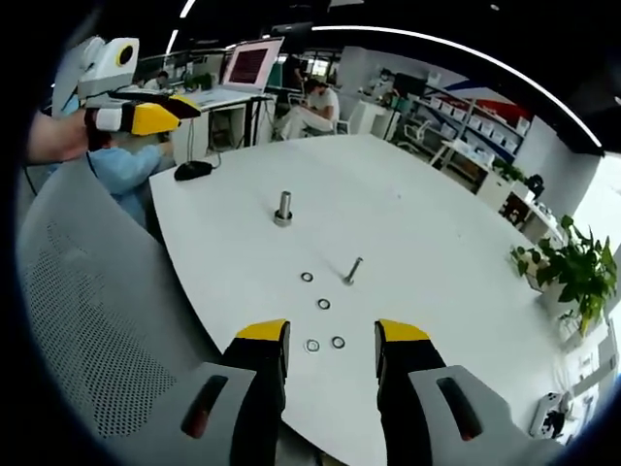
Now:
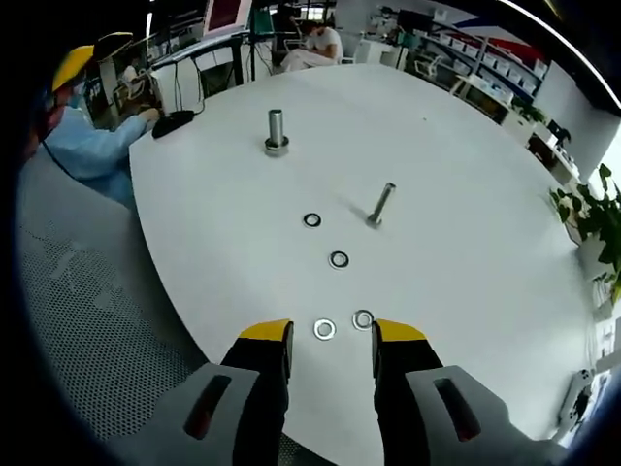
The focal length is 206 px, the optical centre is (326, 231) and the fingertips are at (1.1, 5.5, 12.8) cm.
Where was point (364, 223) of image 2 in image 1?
[341, 282]
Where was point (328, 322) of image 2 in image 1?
[314, 341]
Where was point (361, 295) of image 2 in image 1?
[338, 328]
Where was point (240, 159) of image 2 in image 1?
[253, 222]
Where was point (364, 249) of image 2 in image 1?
[341, 299]
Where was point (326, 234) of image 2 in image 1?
[316, 287]
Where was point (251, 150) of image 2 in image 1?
[262, 216]
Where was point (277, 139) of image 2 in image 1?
[285, 213]
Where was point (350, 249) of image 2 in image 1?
[332, 298]
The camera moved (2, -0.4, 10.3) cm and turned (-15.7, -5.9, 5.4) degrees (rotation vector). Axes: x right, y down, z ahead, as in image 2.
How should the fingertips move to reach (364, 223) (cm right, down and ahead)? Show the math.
In image 1: (341, 282)
Lens distortion: small
With the camera's turn undone = (341, 282) rotated by (15.7, 5.9, -5.4) degrees = (364, 222)
Shift in y = 222 − 223 = -1 px, too small to triangulate
Estimated depth ≈ 22.2 cm
Right of the camera = (x − centre x) × depth / focal length = (364 − 326) × 22.2 / 206 = 4.1 cm
Down from the camera = (y − centre y) × depth / focal length = (223 − 231) × 22.2 / 206 = -0.9 cm
Offset = (right, down, depth) − fingertips = (4.1, -0.9, 22.2) − (1.1, 5.5, 12.8) = (3.0, -6.4, 9.4) cm
Between the fingers? no
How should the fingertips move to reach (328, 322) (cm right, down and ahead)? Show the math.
In image 1: (314, 341)
Lens distortion: too large to triangulate
Estimated depth ≈ 16.4 cm
Right of the camera ≈ 0.2 cm
Down from the camera ≈ 7.8 cm
Offset = (right, down, depth) − fingertips = (0.2, 7.8, 16.4) − (1.1, 5.5, 12.8) = (-0.9, 2.3, 3.6) cm
Between the fingers? no
